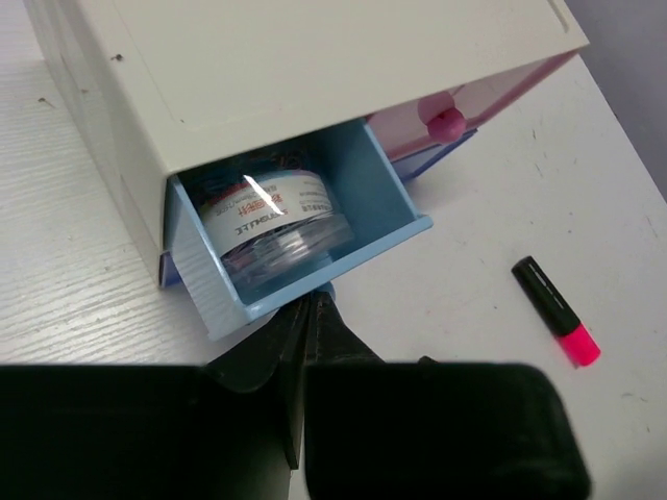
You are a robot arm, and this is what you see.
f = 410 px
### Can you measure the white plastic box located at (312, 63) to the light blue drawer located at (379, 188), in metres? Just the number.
0.050

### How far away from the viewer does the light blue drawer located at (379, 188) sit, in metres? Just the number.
0.153

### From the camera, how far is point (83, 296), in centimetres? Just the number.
23.5

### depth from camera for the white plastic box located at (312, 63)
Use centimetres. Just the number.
14.1

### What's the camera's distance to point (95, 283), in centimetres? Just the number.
23.9

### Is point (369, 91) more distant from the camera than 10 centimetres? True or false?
true

